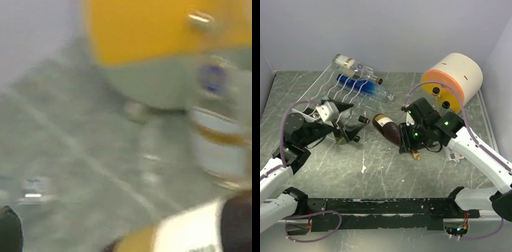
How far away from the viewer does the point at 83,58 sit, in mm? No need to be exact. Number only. 790
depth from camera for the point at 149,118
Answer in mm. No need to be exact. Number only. 664
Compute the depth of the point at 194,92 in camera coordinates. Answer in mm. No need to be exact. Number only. 497
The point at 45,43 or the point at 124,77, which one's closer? point at 124,77
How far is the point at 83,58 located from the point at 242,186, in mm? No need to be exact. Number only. 339
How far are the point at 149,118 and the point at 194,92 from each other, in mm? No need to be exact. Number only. 172
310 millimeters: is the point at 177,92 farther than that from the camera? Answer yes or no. Yes.
